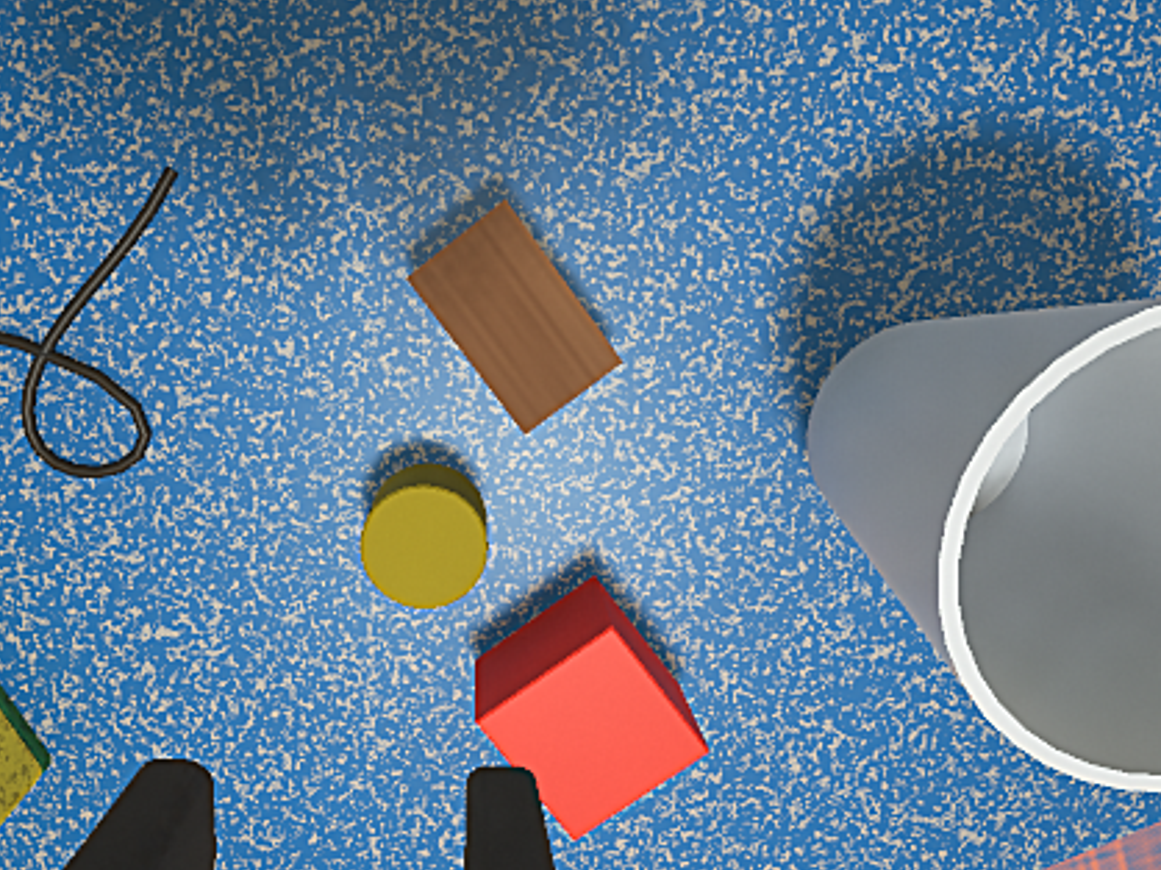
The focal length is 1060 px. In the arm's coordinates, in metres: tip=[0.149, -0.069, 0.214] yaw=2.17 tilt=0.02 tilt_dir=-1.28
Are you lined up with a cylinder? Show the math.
Cylinder: pixel (426, 537)
Where the gripper would land: (428, 445)
Offset right in the picture ≈ 0.000 m
Offset up in the picture ≈ -0.017 m
Picture right, in the arm's axes = (cos(yaw), sin(yaw)) = (cos(2.17), sin(2.17)) = (-0.564, 0.826)
Picture up, in the arm's axes = (-sin(yaw), cos(yaw)) = (-0.826, -0.564)
Move = offset right · picture right + offset up · picture up = 0.000 · (-0.564, 0.826) + (-0.017) · (-0.826, -0.564) = (0.014, 0.010) m
Goal = tip + move = (0.149, -0.069) + (0.014, 0.010) = (0.163, -0.059) m
Distance to move = √(0.014² + 0.010²) = 0.017 m
Lined up (within 0.02 m)? 0.017 < 0.02, so yes
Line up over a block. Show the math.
Block: pixel (515, 318)
Where the gripper would land: (428, 445)
Offset right in the picture ≈ 0.020 m
Offset up in the picture ≈ 0.035 m
Picture right, in the arm's axes = (cos(yaw), sin(yaw)) = (cos(2.17), sin(2.17)) = (-0.564, 0.826)
Picture up, in the arm's axes = (-sin(yaw), cos(yaw)) = (-0.826, -0.564)
Move = offset right · picture right + offset up · picture up = 0.020 · (-0.564, 0.826) + 0.035 · (-0.826, -0.564) = (-0.040, -0.003) m
Goal = tip + move = (0.149, -0.069) + (-0.040, -0.003) = (0.109, -0.072) m
Distance to move = √((-0.040)² + (-0.003)²) = 0.040 m
Lined up already (within 0.02 m)? 0.040 ≥ 0.02, so no
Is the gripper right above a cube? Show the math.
Cube: pixel (584, 710)
Where the gripper would land: (428, 445)
Offset right in the picture ≈ 0.038 m
Offset up in the picture ≈ -0.054 m
Picture right, in the arm's axes = (cos(yaw), sin(yaw)) = (cos(2.17), sin(2.17)) = (-0.564, 0.826)
Picture up, in the arm's axes = (-sin(yaw), cos(yaw)) = (-0.826, -0.564)
Move = offset right · picture right + offset up · picture up = 0.038 · (-0.564, 0.826) + (-0.054) · (-0.826, -0.564) = (0.023, 0.062) m
Goal = tip + move = (0.149, -0.069) + (0.023, 0.062) = (0.172, -0.007) m
Distance to move = √(0.023² + 0.062²) = 0.066 m
Lined up (within 0.02 m)? 0.066 ≥ 0.02, so no
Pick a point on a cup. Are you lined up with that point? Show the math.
Cup: pixel (1109, 523)
Where the gripper would land: (428, 445)
Offset right in the picture ≈ 0.151 m
Offset up in the picture ≈ -0.006 m
Picture right, in the arm's axes = (cos(yaw), sin(yaw)) = (cos(2.17), sin(2.17)) = (-0.564, 0.826)
Picture up, in the arm's axes = (-sin(yaw), cos(yaw)) = (-0.826, -0.564)
Move = offset right · picture right + offset up · picture up = 0.151 · (-0.564, 0.826) + (-0.006) · (-0.826, -0.564) = (-0.080, 0.128) m
Goal = tip + move = (0.149, -0.069) + (-0.080, 0.128) = (0.069, 0.059) m
Distance to move = √((-0.080)² + 0.128²) = 0.151 m
Lined up (within 0.02 m)? 0.151 ≥ 0.02, so no
